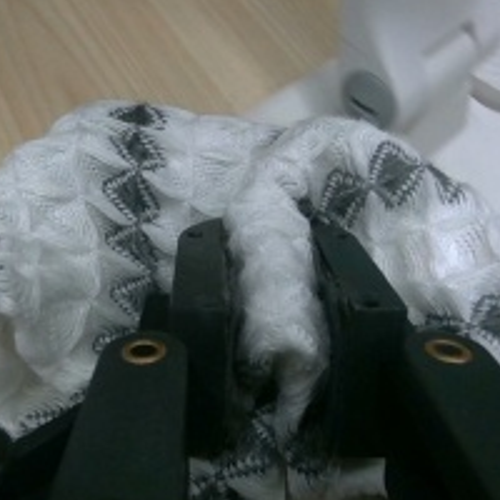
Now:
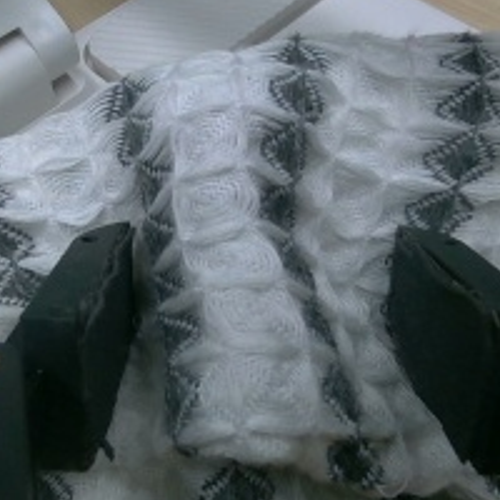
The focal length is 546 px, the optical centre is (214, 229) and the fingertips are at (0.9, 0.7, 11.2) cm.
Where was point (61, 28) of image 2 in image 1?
[496, 28]
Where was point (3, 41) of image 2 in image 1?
[456, 34]
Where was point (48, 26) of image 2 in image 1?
[491, 25]
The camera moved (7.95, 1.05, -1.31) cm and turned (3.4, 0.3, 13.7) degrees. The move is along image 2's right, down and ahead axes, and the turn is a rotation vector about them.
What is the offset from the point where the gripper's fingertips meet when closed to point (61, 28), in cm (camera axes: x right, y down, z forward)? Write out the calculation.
In image 1: (496, 28)
Lens distortion: small
Without the rotation = (496, 28) rotated by (-3.4, -0.3, -13.7) degrees = (436, 6)
Disparity in x = 436 - 61 = 375 px
Pixels from centre = 436 - 214 = 222 px
Depth = (focal length * move right - pixels from centre * move ahead) / disparity = (546 * 7.95 - 222 * (-1.31)) / 375 = (4340.7 - (-290.82)) / 375 = 4631.52 / 375 = 12.4 cm
Right of the camera = (x - centre x) * depth / focal length = (61 - 214) * 12.4 / 546 = -3.5 cm
Down from the camera = (y - centre y) * depth / focal length = (28 - 229) * 12.4 / 546 = -4.6 cm
Offset = (right, down, depth) - fingertips = (-3.5, -4.6, 12.4) - (0.9, 0.7, 11.2) = (-4.4, -5.3, 1.2) cm
If I closed now, would that point be between the fingertips? no
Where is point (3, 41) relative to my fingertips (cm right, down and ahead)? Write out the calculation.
In image 1: (456, 34)
Lens distortion: small
Without the rotation = (456, 34) rotated by (-3.4, -0.3, -13.7) degrees = (399, 20)
Disparity in x = 399 - 3 = 396 px
Pixels from centre = 399 - 214 = 185 px
Depth = (focal length * move right - pixels from centre * move ahead) / disparity = (546 * 7.95 - 185 * (-1.31)) / 396 = (4340.7 - (-242.35)) / 396 = 4583.05 / 396 = 11.6 cm
Right of the camera = (x - centre x) * depth / focal length = (3 - 214) * 11.6 / 546 = -4.5 cm
Down from the camera = (y - centre y) * depth / focal length = (41 - 229) * 11.6 / 546 = -4.0 cm
Offset = (right, down, depth) - fingertips = (-4.5, -4.0, 11.6) - (0.9, 0.7, 11.2) = (-5.4, -4.7, 0.4) cm
If I closed now, would that point be between the fingertips? no
